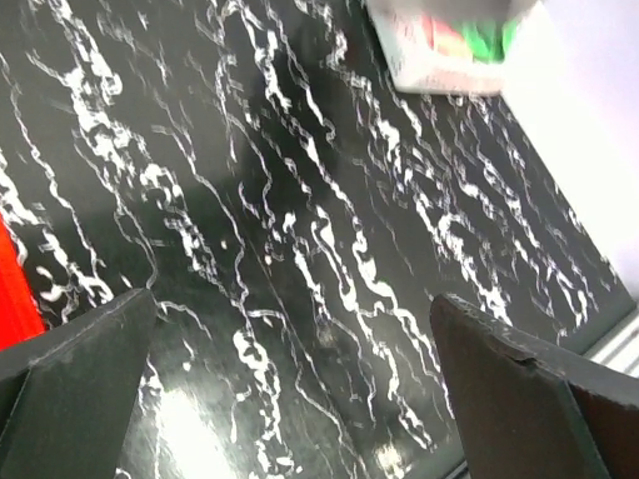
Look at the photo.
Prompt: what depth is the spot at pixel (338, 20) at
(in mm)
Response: 688 millimeters or so.

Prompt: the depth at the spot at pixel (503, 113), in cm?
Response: 77.6 centimeters or so.

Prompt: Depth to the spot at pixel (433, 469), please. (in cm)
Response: Around 51.0 centimeters.

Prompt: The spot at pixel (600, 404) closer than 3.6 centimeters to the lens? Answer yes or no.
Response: no

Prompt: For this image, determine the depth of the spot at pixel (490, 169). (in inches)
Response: It's about 28.2 inches away.

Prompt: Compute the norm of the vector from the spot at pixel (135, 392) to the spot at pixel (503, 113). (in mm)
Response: Roughly 768 millimeters in a straight line.

